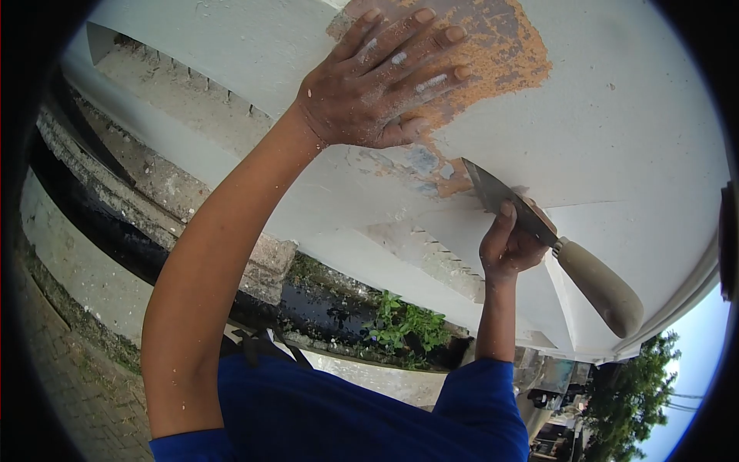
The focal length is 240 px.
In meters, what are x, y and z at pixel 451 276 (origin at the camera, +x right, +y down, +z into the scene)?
(0.320, 0.149, 0.964)

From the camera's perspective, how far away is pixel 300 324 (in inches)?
68.75

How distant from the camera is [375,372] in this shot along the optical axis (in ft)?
5.463

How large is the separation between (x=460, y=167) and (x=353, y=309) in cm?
203.2

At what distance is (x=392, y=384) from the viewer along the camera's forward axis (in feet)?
5.896

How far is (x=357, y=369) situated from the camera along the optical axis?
1530 millimetres

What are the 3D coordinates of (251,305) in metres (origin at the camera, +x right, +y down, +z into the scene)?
(-0.908, 0.472, 1.508)

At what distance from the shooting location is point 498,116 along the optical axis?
14.9 centimetres

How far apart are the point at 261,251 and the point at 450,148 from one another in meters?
0.979

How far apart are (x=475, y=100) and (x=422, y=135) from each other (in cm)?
7.0

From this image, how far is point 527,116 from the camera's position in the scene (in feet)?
0.441

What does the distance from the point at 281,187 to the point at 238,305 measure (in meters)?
1.569

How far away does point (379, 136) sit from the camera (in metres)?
0.195

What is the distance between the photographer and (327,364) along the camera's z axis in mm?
1393

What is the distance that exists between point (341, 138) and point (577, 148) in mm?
208

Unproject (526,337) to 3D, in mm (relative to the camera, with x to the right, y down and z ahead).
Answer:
(1686, 1082, 2090)

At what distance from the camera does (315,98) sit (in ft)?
0.554
